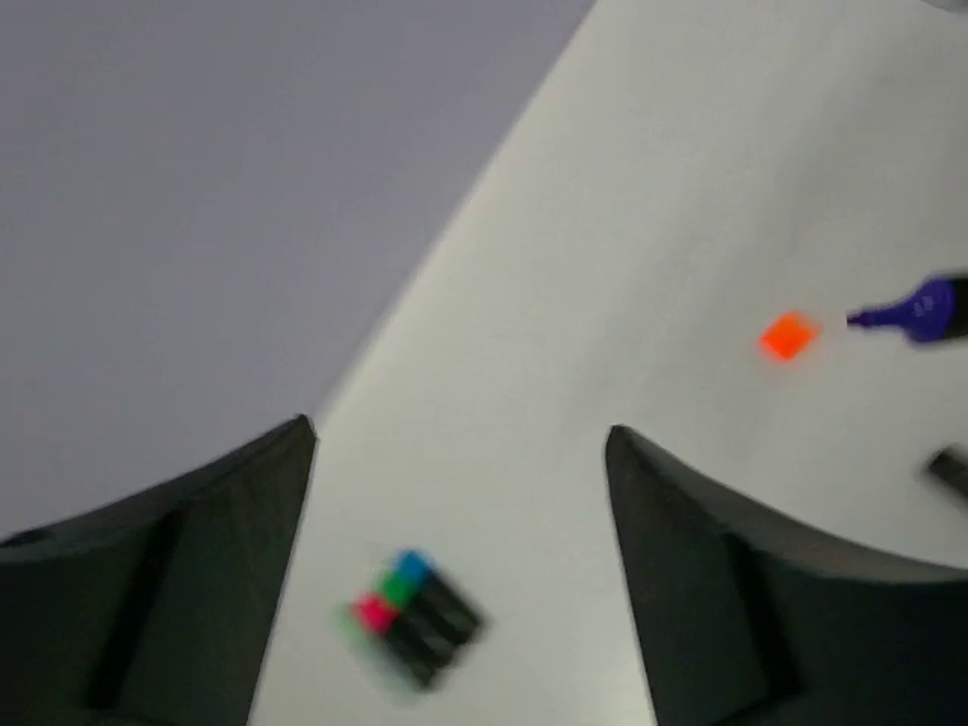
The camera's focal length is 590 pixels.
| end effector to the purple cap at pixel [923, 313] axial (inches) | 2.1 |
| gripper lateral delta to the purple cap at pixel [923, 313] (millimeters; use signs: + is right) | +146 |
